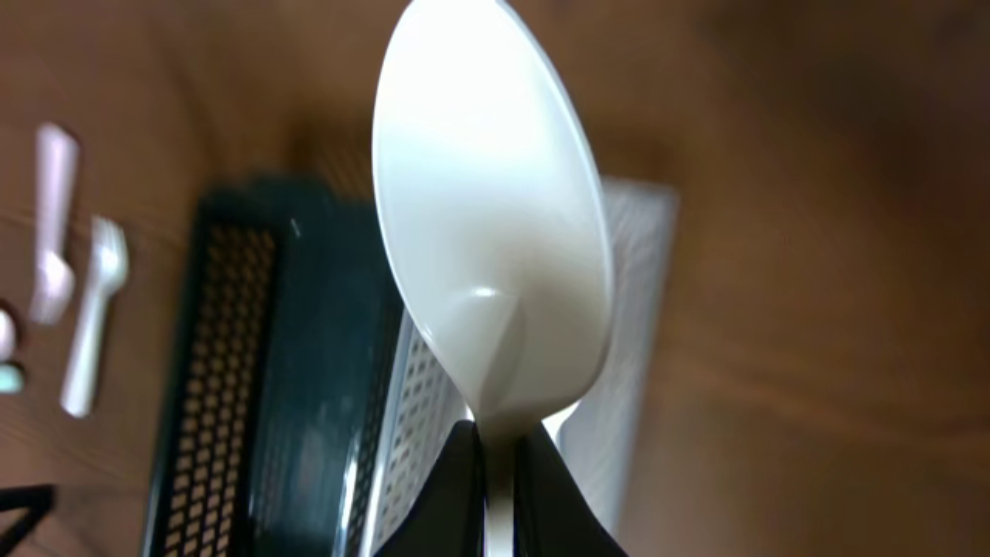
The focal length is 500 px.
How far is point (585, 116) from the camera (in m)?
0.327
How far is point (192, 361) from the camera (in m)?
0.295
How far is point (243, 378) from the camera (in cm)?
33.5
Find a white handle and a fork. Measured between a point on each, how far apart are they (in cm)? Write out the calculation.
White handle: at (84, 361), depth ≈ 39.7 cm
Fork: at (109, 260), depth ≈ 39.5 cm
Gap across the image ≈ 8.3 cm
Depth gap = 39.7 − 39.5 = 0.2 cm
Straight-line distance = √(gap across the image² + depth gap²) = √(8.3² + 0.2²) = 8.3 cm
